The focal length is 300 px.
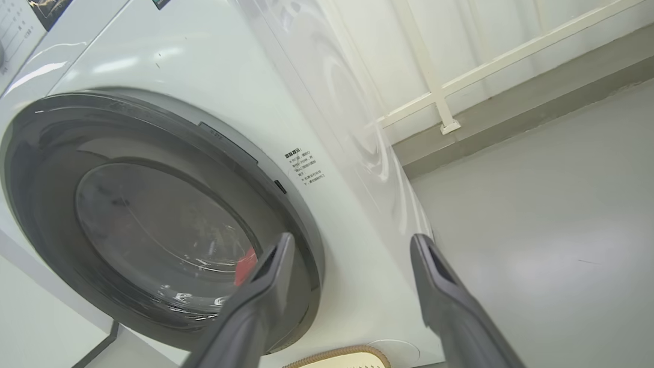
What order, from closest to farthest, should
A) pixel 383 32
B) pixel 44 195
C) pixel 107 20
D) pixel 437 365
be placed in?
1. pixel 107 20
2. pixel 44 195
3. pixel 437 365
4. pixel 383 32

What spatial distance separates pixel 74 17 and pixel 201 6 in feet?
0.471

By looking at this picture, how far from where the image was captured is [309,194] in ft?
1.224

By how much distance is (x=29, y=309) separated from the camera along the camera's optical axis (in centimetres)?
132.6

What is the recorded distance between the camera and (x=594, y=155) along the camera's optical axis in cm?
75.9

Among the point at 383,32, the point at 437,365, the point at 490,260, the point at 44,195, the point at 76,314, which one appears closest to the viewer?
the point at 44,195

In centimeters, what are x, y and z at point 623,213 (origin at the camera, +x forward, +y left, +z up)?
(57.5, -63.1, -6.3)

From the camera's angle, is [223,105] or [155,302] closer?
[223,105]

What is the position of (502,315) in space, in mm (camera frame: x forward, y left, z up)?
(554, -349, -261)

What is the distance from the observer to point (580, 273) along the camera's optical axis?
53.2cm

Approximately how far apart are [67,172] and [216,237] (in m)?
0.243

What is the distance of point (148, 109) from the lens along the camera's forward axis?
1.002 feet

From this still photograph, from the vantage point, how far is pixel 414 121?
1218 mm

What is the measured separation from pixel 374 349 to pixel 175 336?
1.197 feet

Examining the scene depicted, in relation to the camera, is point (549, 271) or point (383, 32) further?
point (383, 32)

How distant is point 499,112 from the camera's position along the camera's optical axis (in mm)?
1079

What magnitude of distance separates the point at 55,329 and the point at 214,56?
5.926 ft

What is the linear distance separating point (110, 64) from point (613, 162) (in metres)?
1.046

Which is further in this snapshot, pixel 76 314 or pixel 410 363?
pixel 76 314

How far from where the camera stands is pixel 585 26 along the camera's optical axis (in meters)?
0.952

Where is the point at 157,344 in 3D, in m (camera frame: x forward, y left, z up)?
(0.623, 0.363, -0.343)

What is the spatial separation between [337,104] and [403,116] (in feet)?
2.599

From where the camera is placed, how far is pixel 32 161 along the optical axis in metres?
0.366
